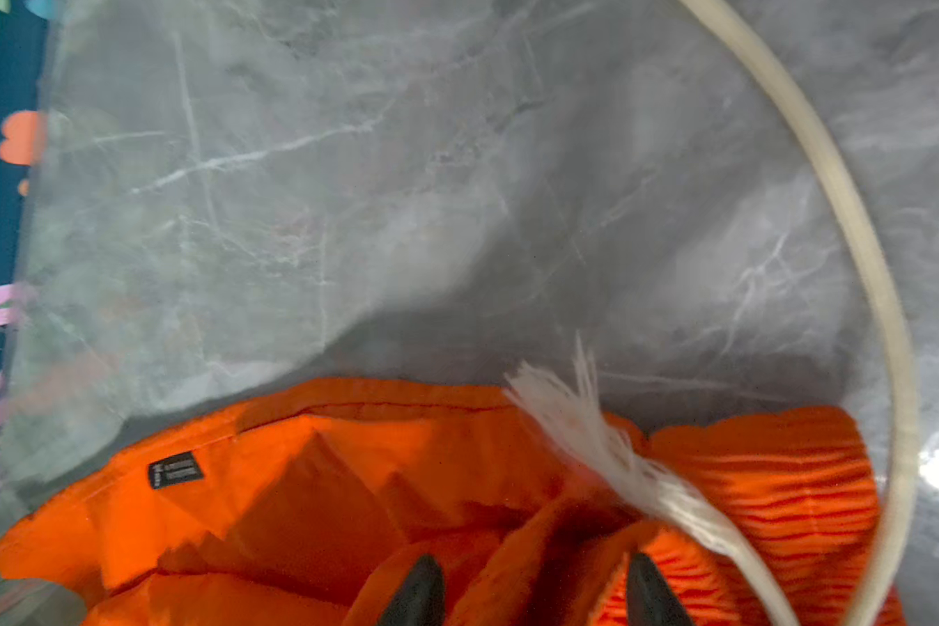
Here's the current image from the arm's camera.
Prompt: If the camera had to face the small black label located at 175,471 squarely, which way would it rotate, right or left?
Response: left

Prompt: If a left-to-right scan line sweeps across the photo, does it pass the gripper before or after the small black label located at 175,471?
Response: after

